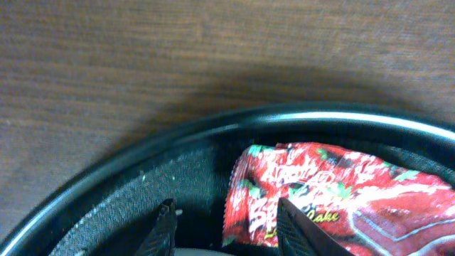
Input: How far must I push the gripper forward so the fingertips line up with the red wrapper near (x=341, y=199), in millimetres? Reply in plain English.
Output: Along the tool axis, the red wrapper near (x=341, y=199) sits beyond the tool tip by 10 mm.
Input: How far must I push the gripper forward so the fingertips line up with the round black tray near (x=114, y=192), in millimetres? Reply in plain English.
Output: Along the tool axis, the round black tray near (x=114, y=192) sits beyond the tool tip by 19 mm.
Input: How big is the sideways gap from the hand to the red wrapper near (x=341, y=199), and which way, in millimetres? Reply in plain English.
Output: For the fingers to line up with the red wrapper near (x=341, y=199), the hand should shift 53 mm to the right.
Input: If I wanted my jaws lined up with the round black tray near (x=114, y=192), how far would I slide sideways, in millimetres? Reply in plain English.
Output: The side-to-side move that centers the gripper on the round black tray near (x=114, y=192) is 57 mm to the left.
